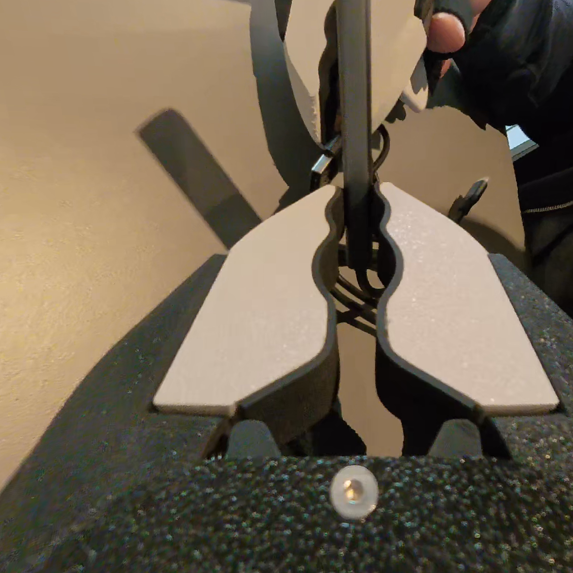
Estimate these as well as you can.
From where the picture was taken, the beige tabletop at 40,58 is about fourteen centimetres away.
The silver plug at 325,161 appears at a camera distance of fifteen centimetres.
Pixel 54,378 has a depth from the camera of twelve centimetres.
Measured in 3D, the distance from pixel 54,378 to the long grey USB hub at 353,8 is twelve centimetres.
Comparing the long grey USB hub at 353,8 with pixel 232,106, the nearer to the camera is the long grey USB hub at 353,8.
